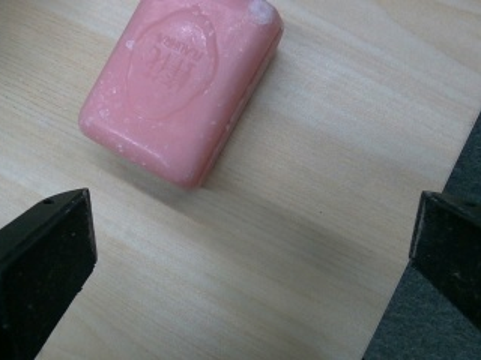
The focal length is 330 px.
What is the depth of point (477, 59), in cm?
13.3
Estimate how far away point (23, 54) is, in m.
0.16
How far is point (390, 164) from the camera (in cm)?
13.4
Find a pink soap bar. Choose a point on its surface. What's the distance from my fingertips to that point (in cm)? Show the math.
Where the fingertips would meet: pixel (249, 198), depth ≈ 11.2 cm
Pink soap bar: pixel (194, 51), depth ≈ 11.7 cm
Ahead = object depth − fingertip depth = 11.7 − 11.2 = 0.5 cm
Right of the fingertips ≈ -1.9 cm
Down from the fingertips ≈ -5.3 cm
Straight-line distance = √(ahead² + right² + down²) = √(0.5² + (-1.9)² + (-5.3)²) = 5.7 cm
